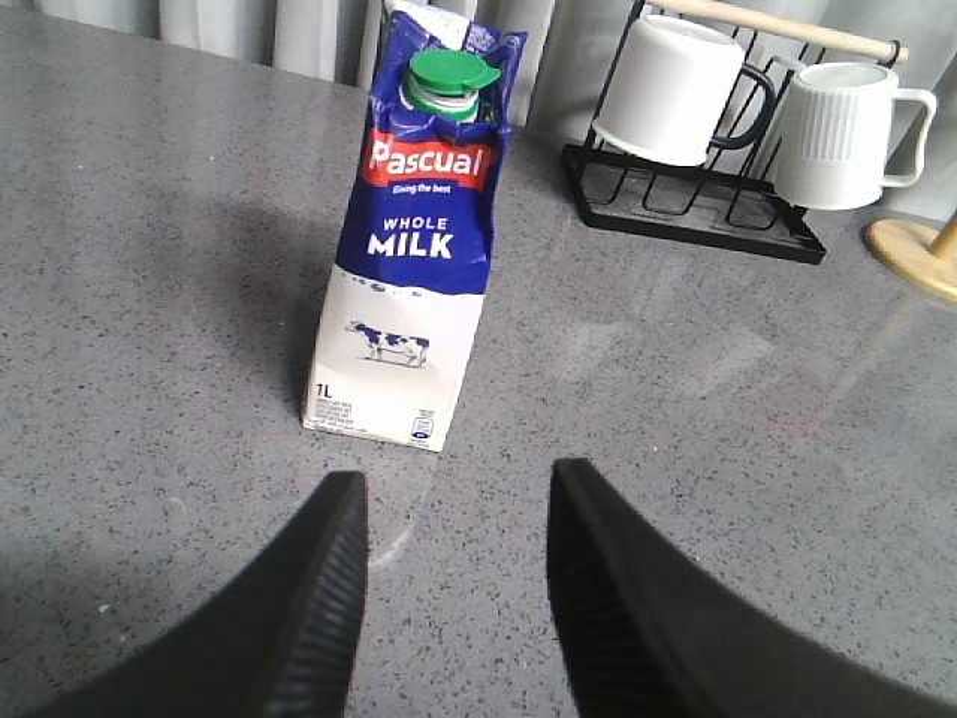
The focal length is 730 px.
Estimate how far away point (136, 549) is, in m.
0.305
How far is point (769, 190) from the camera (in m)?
0.764
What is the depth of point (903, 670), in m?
0.350
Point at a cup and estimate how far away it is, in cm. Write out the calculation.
Position in the image: (839, 105)
Edges: (847, 208), (863, 63)
Apparent size = √((863 − 847)² + (208 − 63)²) = 146 px
Actual size ≈ 11.3 cm
Distance from the camera = focal length × actual size / apparent size = 730 × 11.3 / 146 = 56.5 cm
